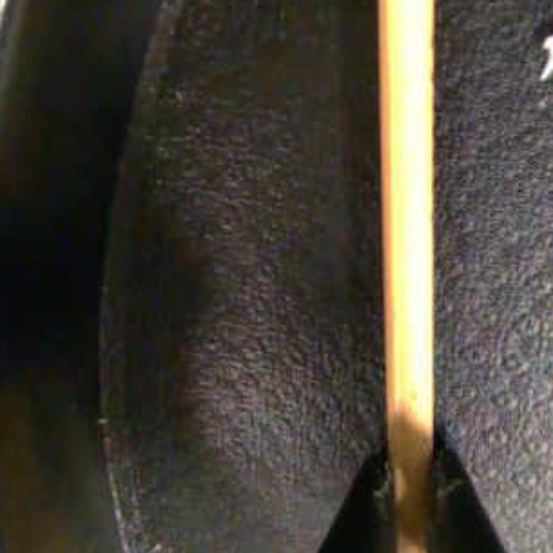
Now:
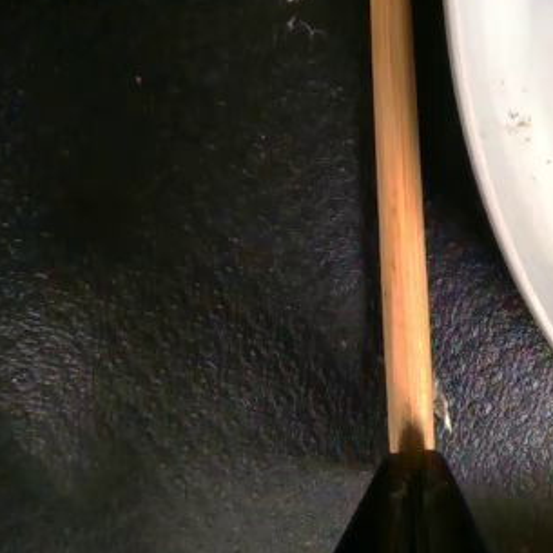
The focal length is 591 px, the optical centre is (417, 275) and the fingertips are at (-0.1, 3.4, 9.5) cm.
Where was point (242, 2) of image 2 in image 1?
[490, 85]
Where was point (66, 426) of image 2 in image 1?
[282, 463]
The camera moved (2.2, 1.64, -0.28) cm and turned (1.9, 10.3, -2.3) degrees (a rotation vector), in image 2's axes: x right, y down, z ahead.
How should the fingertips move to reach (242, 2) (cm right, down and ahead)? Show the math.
Match in image 1: (490, 85)
Lens distortion: small
Without the rotation = (490, 85) rotated by (-1.9, -10.3, 2.3) degrees = (390, 109)
Disparity in x = 390 − 242 = 148 px
Pixels from centre = 390 − 417 = -27 px
Depth = (focal length × move right − pixels from centre × move ahead) / disparity = (591 × 2.2 − (-27) × (-0.28)) / 148 = (1300.2 − 7.56) / 148 = 1292.64 / 148 = 8.7 cm
Right of the camera = (x − centre x) × depth / focal length = (242 − 417) × 8.7 / 591 = -2.6 cm
Down from the camera = (y − centre y) × depth / focal length = (2 − 275) × 8.7 / 591 = -4.0 cm
Offset = (right, down, depth) − fingertips = (-2.6, -4.0, 8.7) − (-0.1, 3.4, 9.5) = (-2.5, -7.4, -0.8) cm
Between the fingers? no
